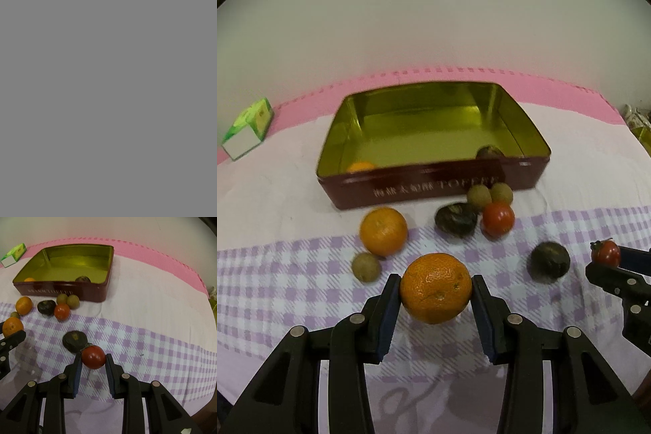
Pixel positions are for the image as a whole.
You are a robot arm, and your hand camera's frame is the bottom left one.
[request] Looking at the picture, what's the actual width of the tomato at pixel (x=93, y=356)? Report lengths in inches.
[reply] 1.1 in
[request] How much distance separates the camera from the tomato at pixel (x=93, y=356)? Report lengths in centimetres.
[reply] 10.5 cm
